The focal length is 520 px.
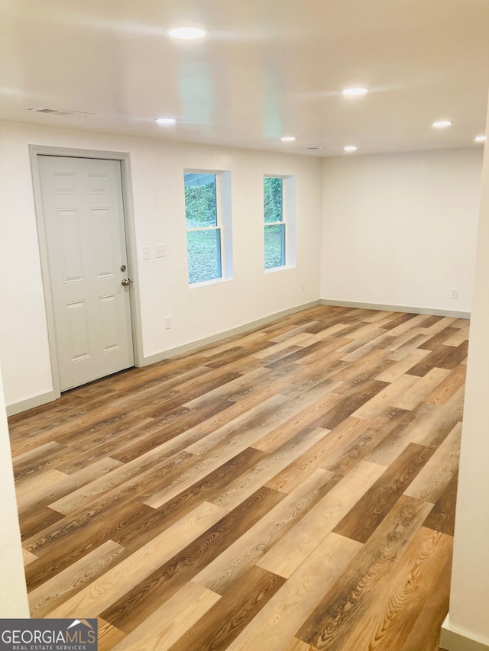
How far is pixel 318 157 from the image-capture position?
7.91m

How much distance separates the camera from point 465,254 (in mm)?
7164

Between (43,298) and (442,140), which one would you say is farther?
(442,140)

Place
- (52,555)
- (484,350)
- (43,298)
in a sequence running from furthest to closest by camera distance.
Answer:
(43,298) > (52,555) > (484,350)

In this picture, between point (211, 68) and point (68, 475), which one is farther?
point (68, 475)

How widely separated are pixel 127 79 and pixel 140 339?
3.03 meters

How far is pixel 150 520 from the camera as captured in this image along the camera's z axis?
9.08 feet

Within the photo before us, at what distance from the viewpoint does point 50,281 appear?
14.5 feet

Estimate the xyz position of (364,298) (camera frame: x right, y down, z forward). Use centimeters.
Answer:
(186, -43, 816)

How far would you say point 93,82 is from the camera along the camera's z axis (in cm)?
272

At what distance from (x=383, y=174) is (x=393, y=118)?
133 inches

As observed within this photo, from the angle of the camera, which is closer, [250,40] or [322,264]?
[250,40]

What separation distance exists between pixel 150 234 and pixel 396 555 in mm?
3881

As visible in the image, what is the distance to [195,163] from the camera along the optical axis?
575 centimetres

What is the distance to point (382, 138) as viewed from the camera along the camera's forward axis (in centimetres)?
566

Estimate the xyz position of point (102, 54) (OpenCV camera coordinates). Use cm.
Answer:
(-61, -116, 224)

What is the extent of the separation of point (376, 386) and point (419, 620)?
2.76 m

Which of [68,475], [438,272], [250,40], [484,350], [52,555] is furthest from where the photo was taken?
[438,272]

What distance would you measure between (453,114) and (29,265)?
361 cm

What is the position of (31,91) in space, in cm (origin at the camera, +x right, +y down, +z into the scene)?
(-119, -131, 293)

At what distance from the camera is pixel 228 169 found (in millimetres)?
6230

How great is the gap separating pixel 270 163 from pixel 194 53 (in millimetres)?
4803

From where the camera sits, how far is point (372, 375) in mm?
5000
